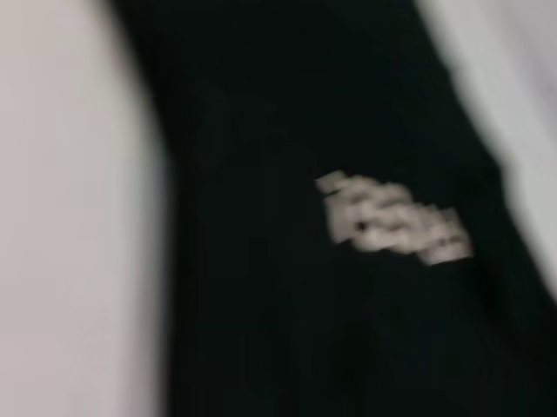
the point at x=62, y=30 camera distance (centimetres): 23.9
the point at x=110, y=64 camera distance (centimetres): 25.1
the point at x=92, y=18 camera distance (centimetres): 25.4
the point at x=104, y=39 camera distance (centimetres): 25.4
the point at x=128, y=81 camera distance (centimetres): 25.4
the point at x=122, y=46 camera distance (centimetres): 26.0
